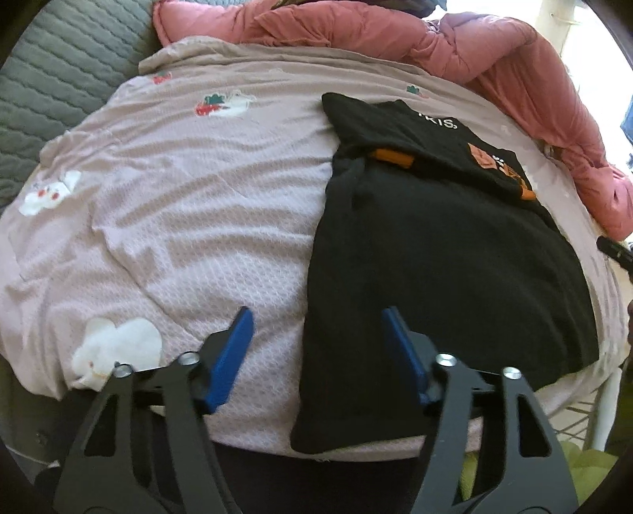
> How much is the distance from the spot at (380, 373) to the spot at (241, 312)? Answer in centimetres.
Roughly 8.5 centimeters.
> Is the spot at (337, 146) farther from the camera than the spot at (118, 234), or is it the other way around?
The spot at (337, 146).
> Give the depth of the spot at (193, 367) relative to the camera. Answer in centimetres.
Roughly 6.8 centimeters.
